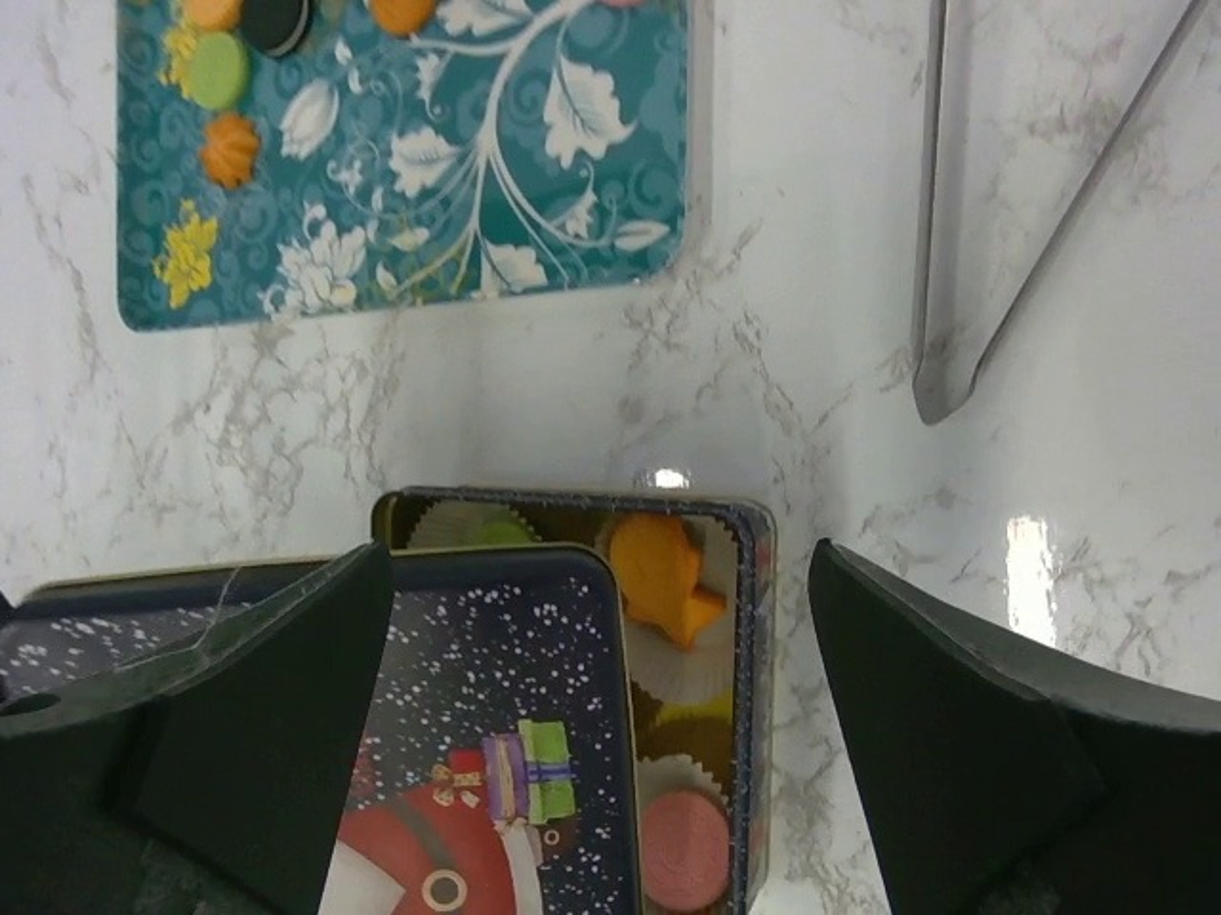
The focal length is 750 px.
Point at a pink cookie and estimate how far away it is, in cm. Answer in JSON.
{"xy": [683, 828], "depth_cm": 29.7}
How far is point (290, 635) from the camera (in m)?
0.103
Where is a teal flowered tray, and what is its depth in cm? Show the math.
Pixel: (498, 153)
Edges: (402, 40), (402, 304)
Size in pixels = 304 - 40 = 264 px
True size: about 13.7 cm
Distance = focal length * true size / size in pixels = 750 * 13.7 / 264 = 38.9 cm
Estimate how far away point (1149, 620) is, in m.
0.257
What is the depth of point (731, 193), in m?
0.317
